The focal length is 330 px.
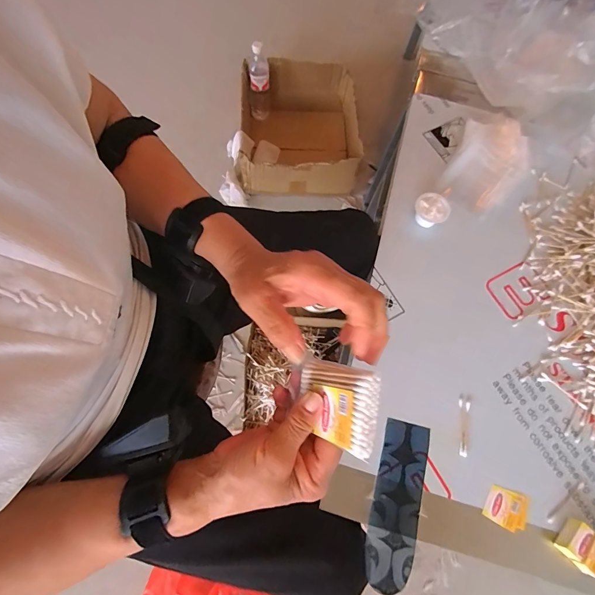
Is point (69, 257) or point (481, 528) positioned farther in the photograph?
point (481, 528)

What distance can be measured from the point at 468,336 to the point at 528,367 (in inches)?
3.55

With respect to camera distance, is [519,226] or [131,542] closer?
[131,542]

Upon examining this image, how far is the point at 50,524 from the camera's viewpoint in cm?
22.6

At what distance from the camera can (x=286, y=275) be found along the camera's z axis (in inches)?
9.29

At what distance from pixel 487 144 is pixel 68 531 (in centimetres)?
73.0

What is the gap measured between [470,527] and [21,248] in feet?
1.75

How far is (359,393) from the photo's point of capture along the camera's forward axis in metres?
0.23

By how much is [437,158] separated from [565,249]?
0.834ft

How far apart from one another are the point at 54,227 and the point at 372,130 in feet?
3.95

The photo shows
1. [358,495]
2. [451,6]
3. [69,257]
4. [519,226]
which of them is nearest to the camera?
[69,257]

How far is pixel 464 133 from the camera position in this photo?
0.59m

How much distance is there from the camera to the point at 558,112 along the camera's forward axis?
2.060 feet

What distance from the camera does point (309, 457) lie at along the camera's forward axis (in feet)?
0.83

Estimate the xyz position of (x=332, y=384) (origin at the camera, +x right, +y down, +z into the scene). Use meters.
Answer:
(0.026, 0.065, 0.247)

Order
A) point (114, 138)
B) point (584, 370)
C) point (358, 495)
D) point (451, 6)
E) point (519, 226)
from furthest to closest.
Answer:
point (451, 6)
point (519, 226)
point (584, 370)
point (358, 495)
point (114, 138)

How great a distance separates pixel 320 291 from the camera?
0.763 ft

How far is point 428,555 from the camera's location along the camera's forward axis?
31.01 inches

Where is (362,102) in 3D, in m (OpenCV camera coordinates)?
(0.236, -0.706, 1.249)

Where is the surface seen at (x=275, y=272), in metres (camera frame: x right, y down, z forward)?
(-0.016, -0.017, 0.240)

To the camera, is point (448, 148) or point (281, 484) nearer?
point (281, 484)

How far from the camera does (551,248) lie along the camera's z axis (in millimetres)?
549

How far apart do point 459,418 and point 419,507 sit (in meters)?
0.13
